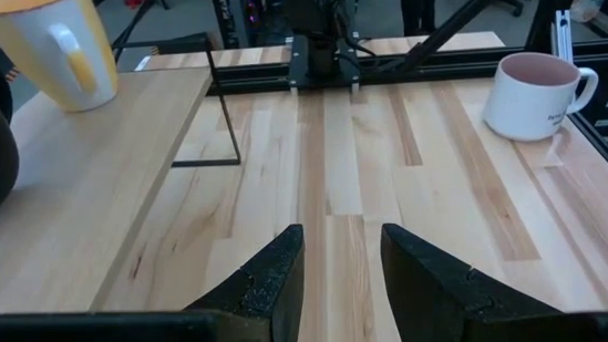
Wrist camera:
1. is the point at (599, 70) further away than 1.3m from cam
no
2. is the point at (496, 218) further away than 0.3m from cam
yes
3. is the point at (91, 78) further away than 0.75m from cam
no
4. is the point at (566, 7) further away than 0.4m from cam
yes
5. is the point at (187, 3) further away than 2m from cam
yes
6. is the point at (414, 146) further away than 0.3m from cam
yes
